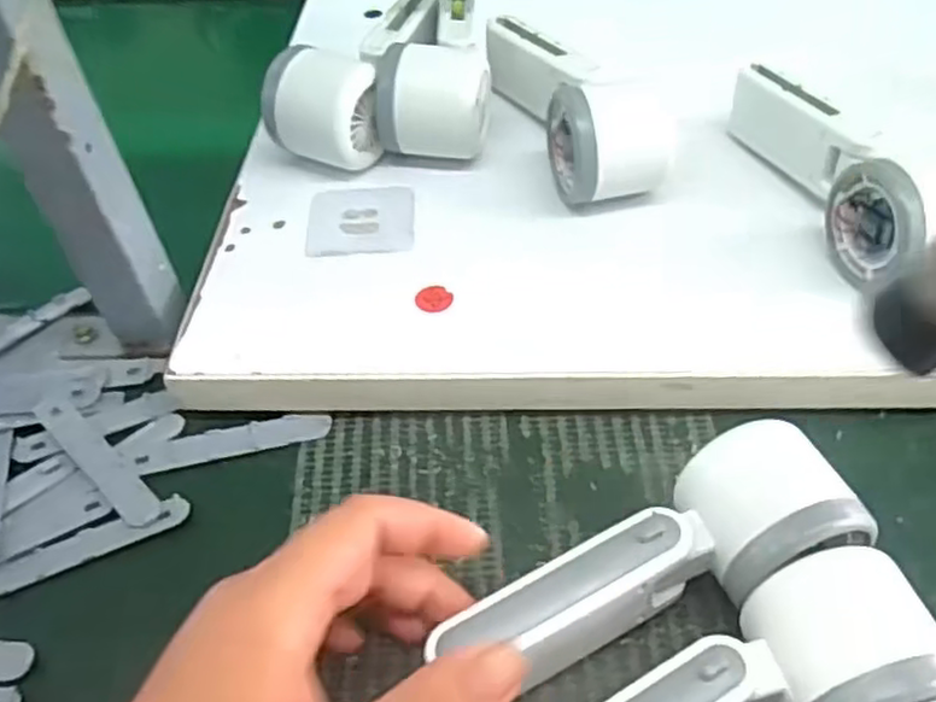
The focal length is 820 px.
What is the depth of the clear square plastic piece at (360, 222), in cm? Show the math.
Edge pixels: (307, 224), (414, 219)
True span ≈ 5.8 cm
Span in the image = √((414 - 307)² + (224 - 219)²) = 107 px
Distance from the camera = focal length · true span / span in the image = 820 · 5.8 / 107 = 44.4 cm
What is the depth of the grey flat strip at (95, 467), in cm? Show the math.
Edge pixels: (48, 401), (153, 522)
True span ≈ 7.2 cm
Span in the image = √((153 - 48)² + (522 - 401)²) = 160 px
Distance from the camera = focal length · true span / span in the image = 820 · 7.2 / 160 = 36.9 cm
